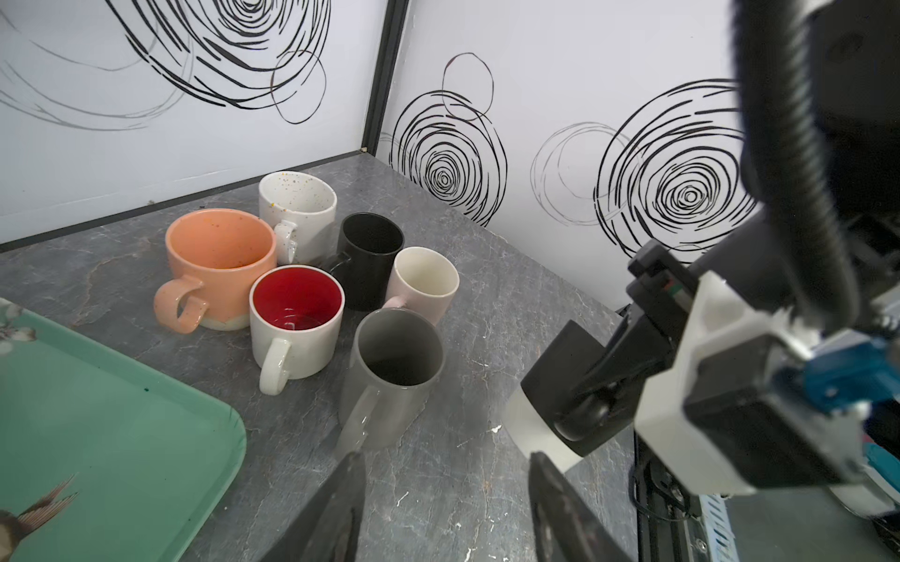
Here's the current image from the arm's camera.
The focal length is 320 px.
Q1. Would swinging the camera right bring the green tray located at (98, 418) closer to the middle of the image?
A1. No.

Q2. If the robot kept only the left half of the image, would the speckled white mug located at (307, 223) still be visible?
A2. Yes.

